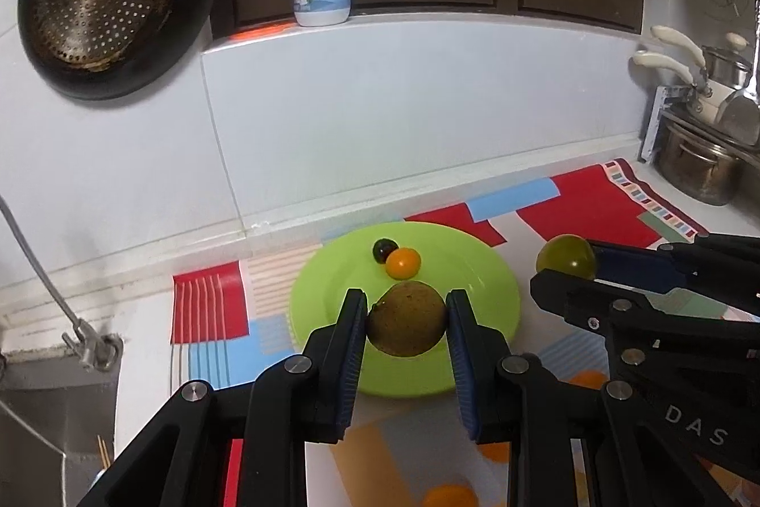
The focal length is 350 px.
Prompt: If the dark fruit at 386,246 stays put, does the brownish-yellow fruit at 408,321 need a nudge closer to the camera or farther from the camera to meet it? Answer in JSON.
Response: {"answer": "farther"}

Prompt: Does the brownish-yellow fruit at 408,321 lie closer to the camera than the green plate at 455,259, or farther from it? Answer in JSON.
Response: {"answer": "closer"}

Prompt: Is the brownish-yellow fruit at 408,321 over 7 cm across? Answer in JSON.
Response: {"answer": false}

